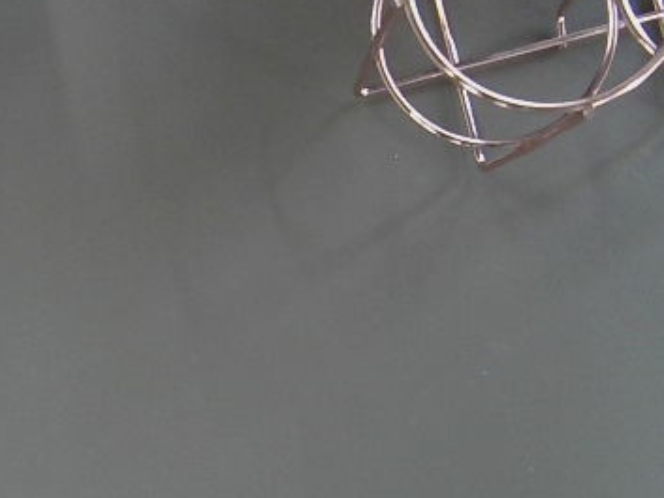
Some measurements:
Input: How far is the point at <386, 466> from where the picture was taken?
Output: 14.7 inches
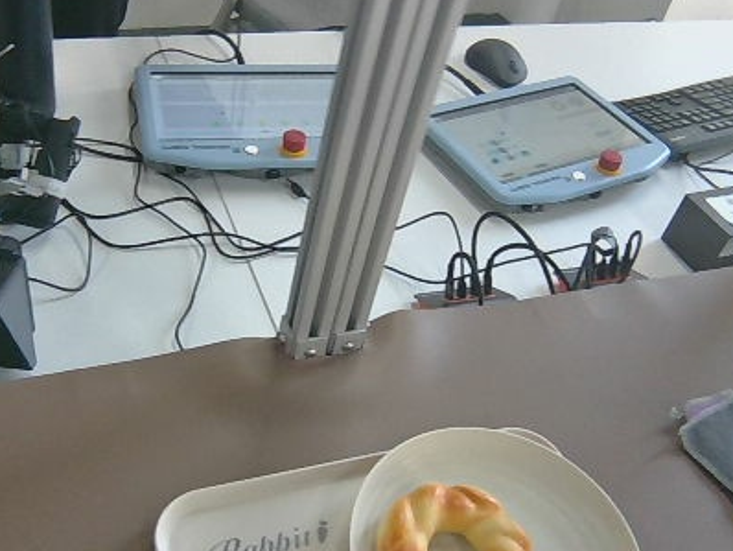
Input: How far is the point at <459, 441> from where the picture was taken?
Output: 24.7 inches
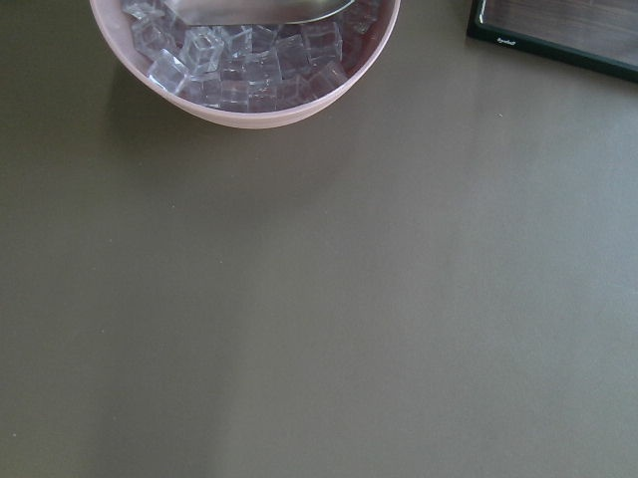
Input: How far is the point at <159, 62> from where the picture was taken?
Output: 12.4 inches
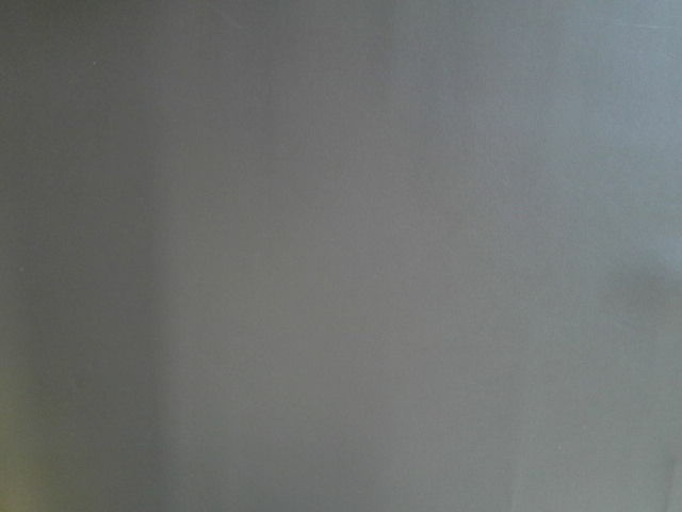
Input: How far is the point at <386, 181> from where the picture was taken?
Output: 13.0 inches
